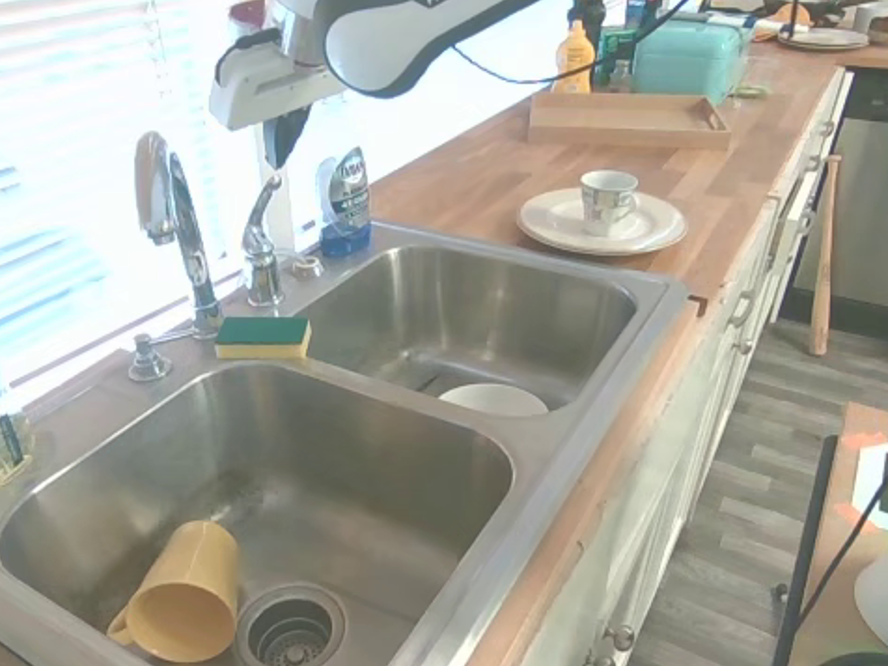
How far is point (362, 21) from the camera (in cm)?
56.1
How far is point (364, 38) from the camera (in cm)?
56.6
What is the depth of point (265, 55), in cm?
69.9
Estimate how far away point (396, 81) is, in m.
0.590
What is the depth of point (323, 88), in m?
0.786
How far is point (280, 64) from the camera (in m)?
0.708
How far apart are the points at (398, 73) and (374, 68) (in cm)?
2.0
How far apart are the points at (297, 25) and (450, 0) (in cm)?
19.4
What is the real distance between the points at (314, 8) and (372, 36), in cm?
13.1
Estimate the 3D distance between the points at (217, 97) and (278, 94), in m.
0.064
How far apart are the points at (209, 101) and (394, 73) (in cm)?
23.0
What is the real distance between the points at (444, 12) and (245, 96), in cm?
24.3
